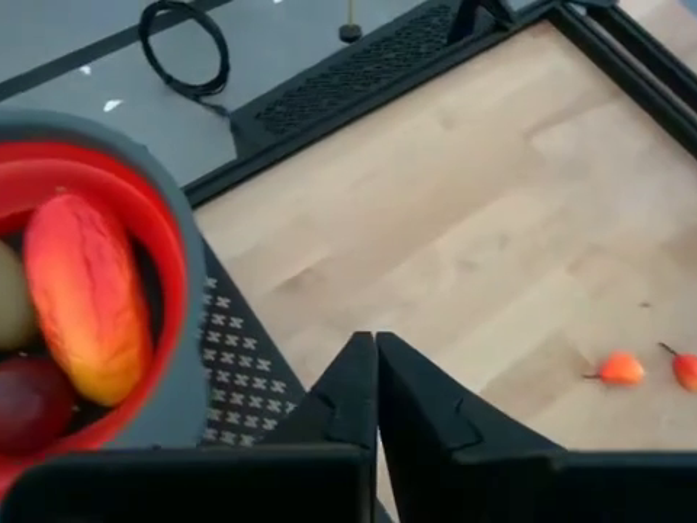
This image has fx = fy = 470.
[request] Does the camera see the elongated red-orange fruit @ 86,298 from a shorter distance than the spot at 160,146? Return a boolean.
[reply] True
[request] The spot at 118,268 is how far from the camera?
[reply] 0.240 m.
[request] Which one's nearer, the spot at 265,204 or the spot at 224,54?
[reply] The spot at 265,204.
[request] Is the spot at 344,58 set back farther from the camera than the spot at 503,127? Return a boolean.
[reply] True
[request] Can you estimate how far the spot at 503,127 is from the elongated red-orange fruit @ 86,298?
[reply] 0.476 m.
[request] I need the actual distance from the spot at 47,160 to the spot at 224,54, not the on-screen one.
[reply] 1.348 m.
